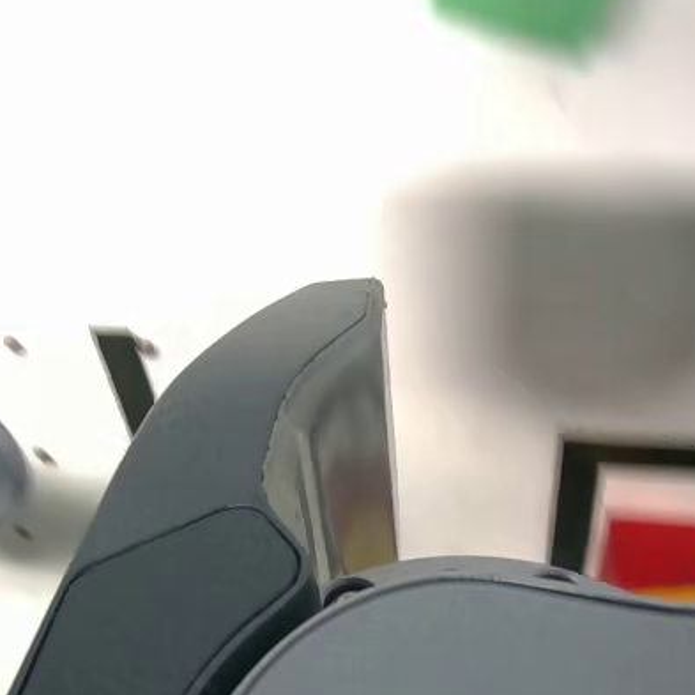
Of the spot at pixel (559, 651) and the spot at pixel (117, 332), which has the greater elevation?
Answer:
The spot at pixel (559, 651).
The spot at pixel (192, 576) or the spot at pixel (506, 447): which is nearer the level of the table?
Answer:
The spot at pixel (506, 447).
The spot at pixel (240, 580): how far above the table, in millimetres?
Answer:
Approximately 175 mm.
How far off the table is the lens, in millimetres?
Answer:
Approximately 214 mm.
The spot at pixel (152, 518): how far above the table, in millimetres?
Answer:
Approximately 168 mm.
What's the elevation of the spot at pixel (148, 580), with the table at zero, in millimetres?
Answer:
Approximately 176 mm.
